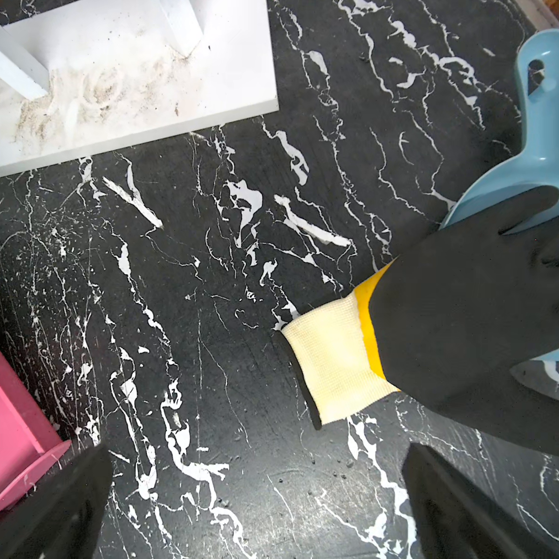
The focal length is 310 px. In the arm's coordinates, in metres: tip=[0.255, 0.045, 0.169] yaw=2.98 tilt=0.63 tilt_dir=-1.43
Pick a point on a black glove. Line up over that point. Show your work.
Black glove: pixel (502, 314)
Where the gripper would land: (300, 384)
Gap right in the picture ≈ 0.131 m
Gap up in the picture ≈ 0.048 m
Picture right, in the arm's axes = (cos(yaw), sin(yaw)) = (cos(2.98), sin(2.98)) = (-0.987, 0.161)
Picture up, in the arm's axes = (-sin(yaw), cos(yaw)) = (-0.161, -0.987)
Move = gap right × picture right + gap up × picture up = 0.131 × (-0.987, 0.161) + 0.048 × (-0.161, -0.987) = (-0.137, -0.026) m
Target = tip + move = (0.255, 0.045) + (-0.137, -0.026) = (0.118, 0.019) m
Distance to move = √((-0.137)² + (-0.026)²) = 0.139 m
Lined up to begin with (within 0.02 m)? 0.139 ≥ 0.02, so no
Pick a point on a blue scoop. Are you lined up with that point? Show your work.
Blue scoop: pixel (551, 96)
Where the gripper would land: (300, 384)
Gap right in the picture ≈ 0.169 m
Gap up in the picture ≈ 0.183 m
Picture right, in the arm's axes = (cos(yaw), sin(yaw)) = (cos(2.98), sin(2.98)) = (-0.987, 0.161)
Picture up, in the arm's axes = (-sin(yaw), cos(yaw)) = (-0.161, -0.987)
Move = gap right × picture right + gap up × picture up = 0.169 × (-0.987, 0.161) + 0.183 × (-0.161, -0.987) = (-0.196, -0.153) m
Target = tip + move = (0.255, 0.045) + (-0.196, -0.153) = (0.059, -0.108) m
Distance to move = √((-0.196)² + (-0.153)²) = 0.249 m
Lined up (within 0.02 m)? 0.249 ≥ 0.02, so no
